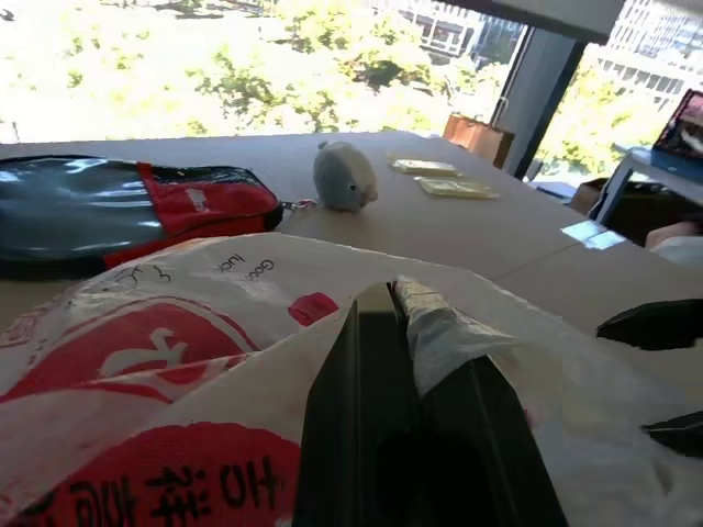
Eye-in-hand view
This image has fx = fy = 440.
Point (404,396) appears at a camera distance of 2.4 in.
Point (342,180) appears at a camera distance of 19.9 in.
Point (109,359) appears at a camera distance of 4.9 in.
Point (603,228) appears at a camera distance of 28.5 in.
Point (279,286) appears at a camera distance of 6.3 in.
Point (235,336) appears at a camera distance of 5.4 in.
